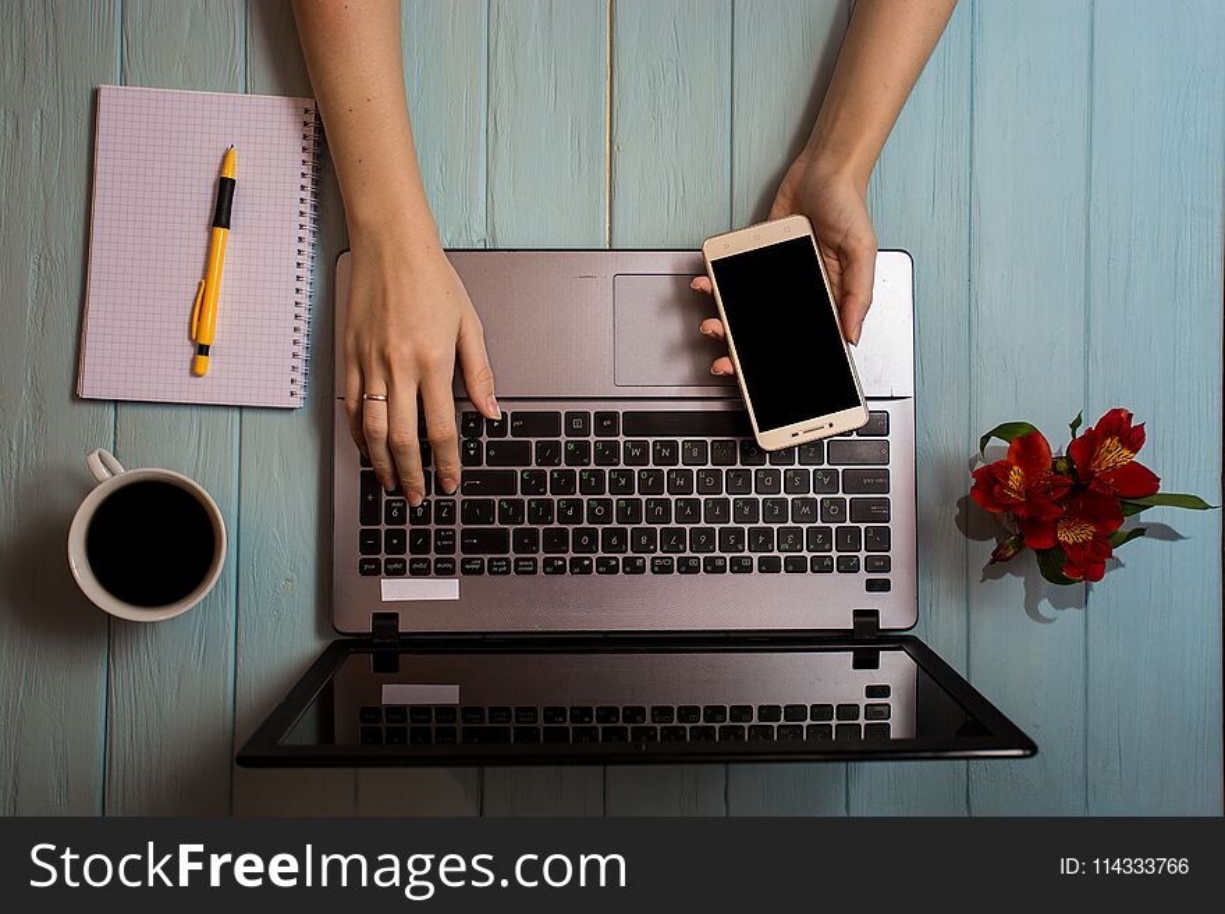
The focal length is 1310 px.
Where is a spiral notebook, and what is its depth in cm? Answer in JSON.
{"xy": [174, 245], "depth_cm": 85.8}
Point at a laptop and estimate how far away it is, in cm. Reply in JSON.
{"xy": [632, 551], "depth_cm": 84.2}
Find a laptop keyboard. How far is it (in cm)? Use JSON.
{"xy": [638, 502], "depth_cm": 84.4}
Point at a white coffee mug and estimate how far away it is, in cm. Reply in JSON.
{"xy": [87, 512], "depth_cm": 80.0}
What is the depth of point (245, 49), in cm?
87.3
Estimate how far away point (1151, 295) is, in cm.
88.2
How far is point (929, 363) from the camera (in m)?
0.88
